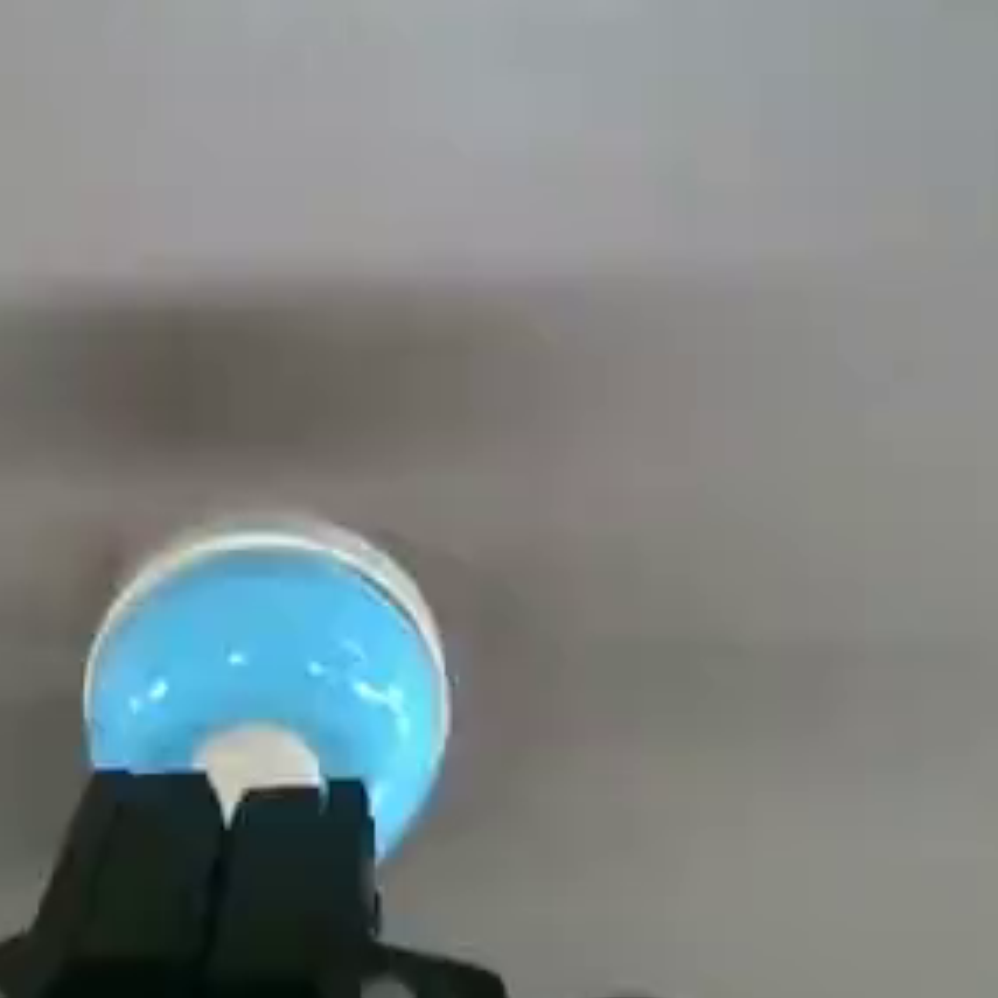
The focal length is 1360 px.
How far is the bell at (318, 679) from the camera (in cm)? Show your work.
True size ~ 5.9 cm
Edges: (108, 614), (449, 720)
Size in pixels = sqrt((449 - 108)**2 + (720 - 614)**2) = 357 px
Distance = focal length * true size / size in pixels = 1360 * 5.9 / 357 = 22.5 cm
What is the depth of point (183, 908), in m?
0.115
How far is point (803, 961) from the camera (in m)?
0.248
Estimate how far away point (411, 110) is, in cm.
22.0
